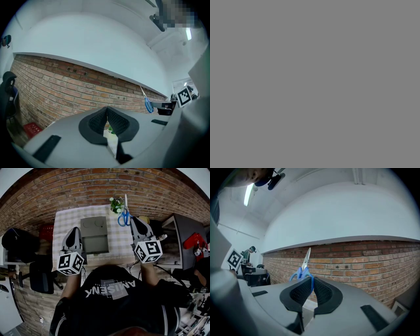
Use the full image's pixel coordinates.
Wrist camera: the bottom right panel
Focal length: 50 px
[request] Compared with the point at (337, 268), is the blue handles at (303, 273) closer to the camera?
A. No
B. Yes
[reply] B
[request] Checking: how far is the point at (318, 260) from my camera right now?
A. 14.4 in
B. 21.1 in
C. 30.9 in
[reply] B
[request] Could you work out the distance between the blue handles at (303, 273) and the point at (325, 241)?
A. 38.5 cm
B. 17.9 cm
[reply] A
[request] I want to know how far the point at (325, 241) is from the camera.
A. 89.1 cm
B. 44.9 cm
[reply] B
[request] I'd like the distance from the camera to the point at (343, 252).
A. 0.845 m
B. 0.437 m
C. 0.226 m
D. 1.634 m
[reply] B
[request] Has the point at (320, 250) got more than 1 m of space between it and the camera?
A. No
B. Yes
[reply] A
